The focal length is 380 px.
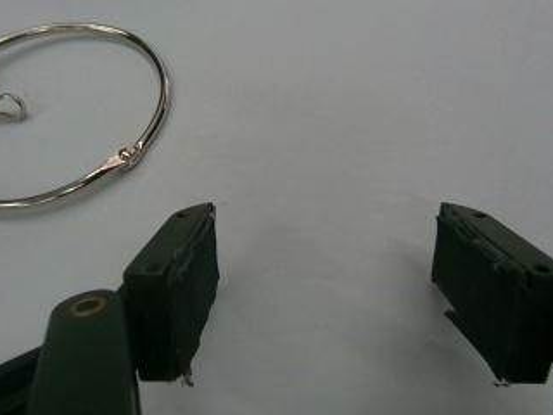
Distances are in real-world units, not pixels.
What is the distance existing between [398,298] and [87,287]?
0.092 meters

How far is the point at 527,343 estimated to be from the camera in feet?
0.205

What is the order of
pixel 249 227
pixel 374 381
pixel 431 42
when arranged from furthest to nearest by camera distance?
pixel 431 42 > pixel 249 227 > pixel 374 381

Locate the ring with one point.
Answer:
(113,159)

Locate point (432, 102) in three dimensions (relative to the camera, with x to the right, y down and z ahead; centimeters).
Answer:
(6.0, -4.0, 14.0)

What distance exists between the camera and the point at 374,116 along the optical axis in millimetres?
138

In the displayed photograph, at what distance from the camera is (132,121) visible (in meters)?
0.142

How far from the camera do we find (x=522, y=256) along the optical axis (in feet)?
0.212

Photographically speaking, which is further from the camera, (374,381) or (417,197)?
(417,197)

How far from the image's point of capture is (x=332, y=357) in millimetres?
102

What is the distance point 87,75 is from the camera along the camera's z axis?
15.4 cm

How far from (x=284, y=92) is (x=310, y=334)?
0.090 m

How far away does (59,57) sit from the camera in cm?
15.9

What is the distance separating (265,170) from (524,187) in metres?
0.088

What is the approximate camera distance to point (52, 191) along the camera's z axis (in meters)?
0.130

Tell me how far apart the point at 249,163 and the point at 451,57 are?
0.095 meters

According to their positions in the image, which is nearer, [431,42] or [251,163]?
[251,163]

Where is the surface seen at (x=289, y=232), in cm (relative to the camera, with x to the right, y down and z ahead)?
(0.4, 0.8, 11.9)
